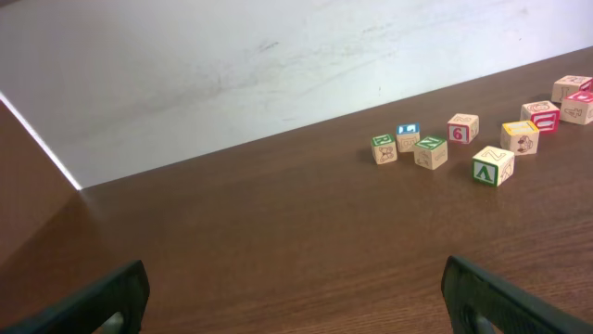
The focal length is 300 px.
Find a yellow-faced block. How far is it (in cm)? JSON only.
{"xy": [519, 138], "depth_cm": 35.3}
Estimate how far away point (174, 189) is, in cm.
55.4
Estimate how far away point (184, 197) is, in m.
0.518
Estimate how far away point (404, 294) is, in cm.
25.9
